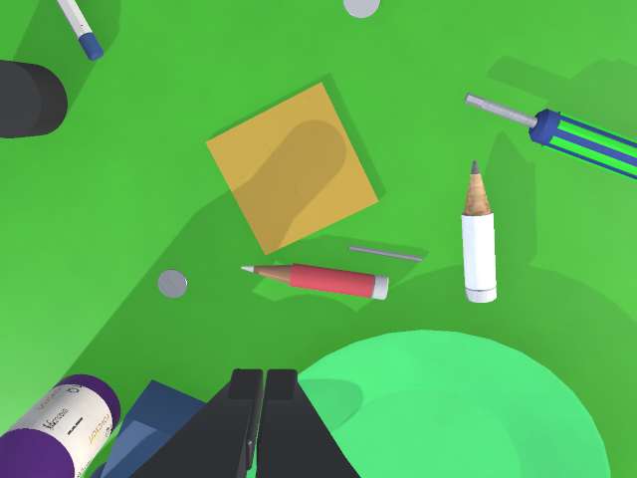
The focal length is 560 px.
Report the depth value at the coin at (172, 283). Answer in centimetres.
37.2 cm

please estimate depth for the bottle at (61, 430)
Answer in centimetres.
33.5 cm

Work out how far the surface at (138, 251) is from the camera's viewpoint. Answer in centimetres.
37.0 cm

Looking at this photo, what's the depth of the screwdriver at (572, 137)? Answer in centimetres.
31.8 cm

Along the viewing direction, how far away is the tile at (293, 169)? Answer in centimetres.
34.8 cm

